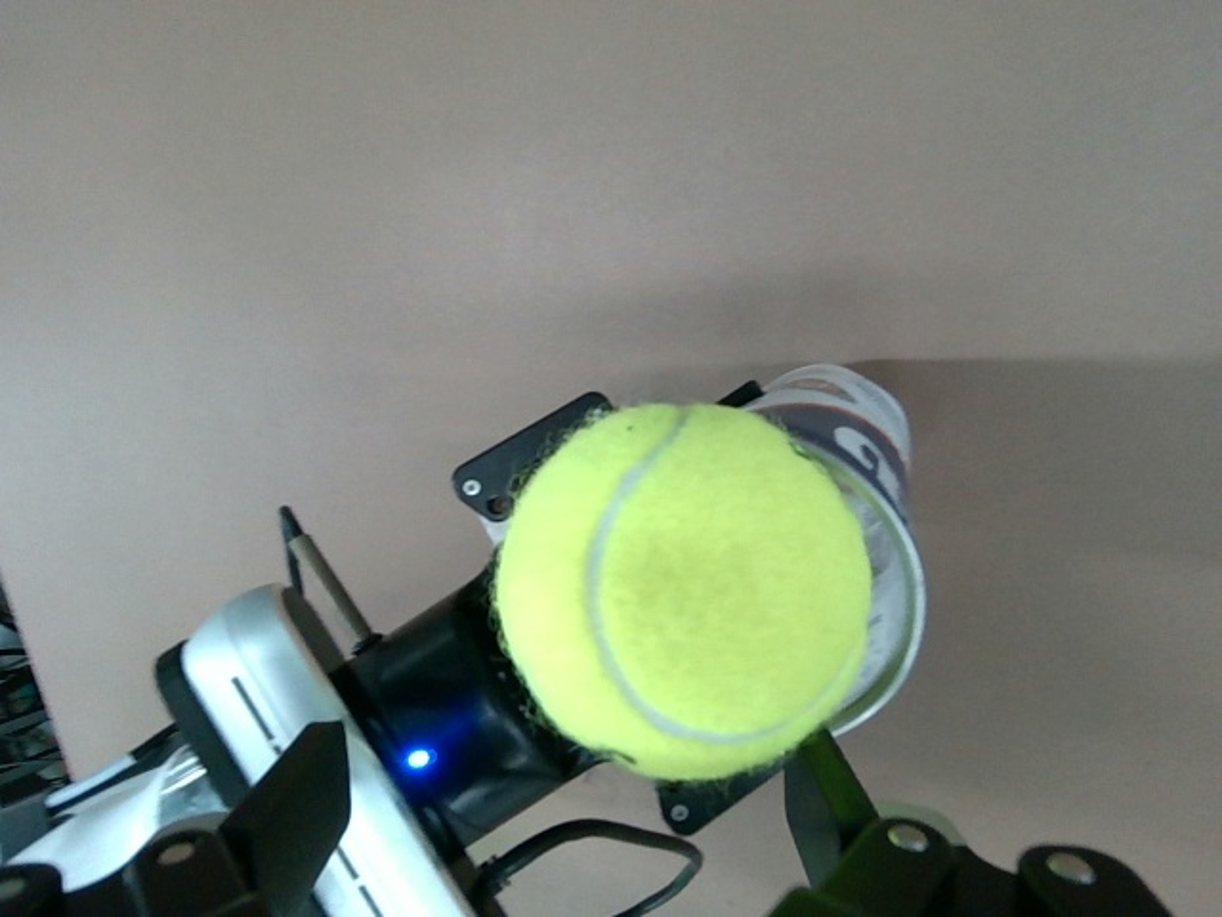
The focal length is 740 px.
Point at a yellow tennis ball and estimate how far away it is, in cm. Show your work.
Position in the image: (680, 600)
Edge pixels: (495, 592), (869, 592)
Size in the image = 869 - 495 = 374 px
Actual size ≈ 5.9 cm
Depth = focal length * actual size / size in the image = 740 * 5.9 / 374 = 11.7 cm
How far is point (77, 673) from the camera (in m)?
0.958
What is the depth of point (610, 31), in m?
0.351
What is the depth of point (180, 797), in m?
0.223
